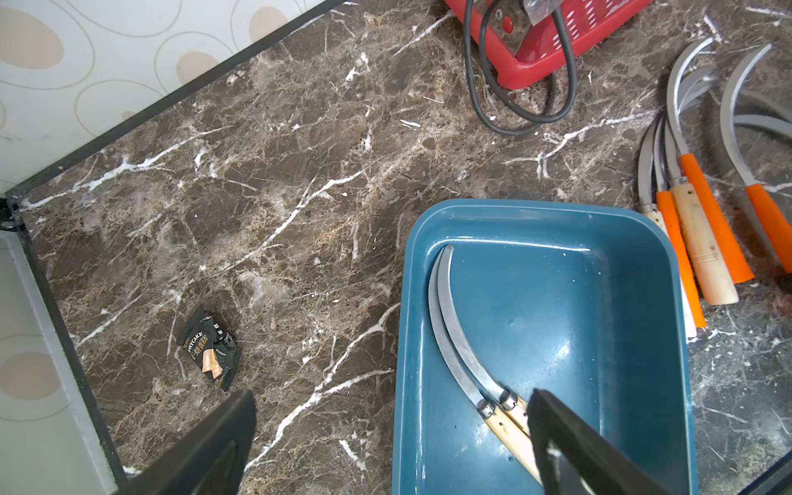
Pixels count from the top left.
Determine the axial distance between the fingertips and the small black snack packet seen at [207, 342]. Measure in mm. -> 160
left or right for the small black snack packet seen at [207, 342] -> left
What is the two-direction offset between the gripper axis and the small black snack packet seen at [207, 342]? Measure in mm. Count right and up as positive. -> (-199, -133)
